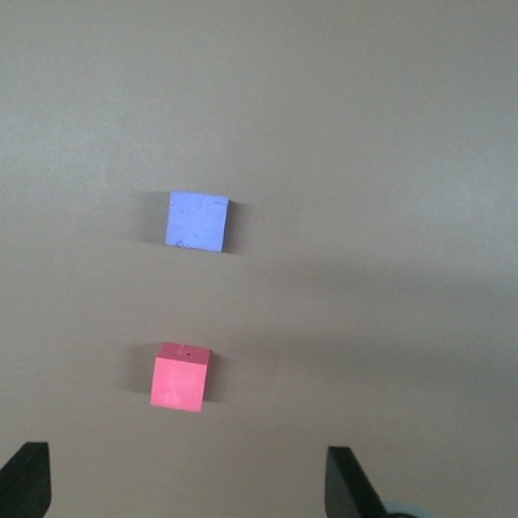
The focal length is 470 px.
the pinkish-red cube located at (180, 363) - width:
6cm
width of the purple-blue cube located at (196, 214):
6cm
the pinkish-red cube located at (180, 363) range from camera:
54cm
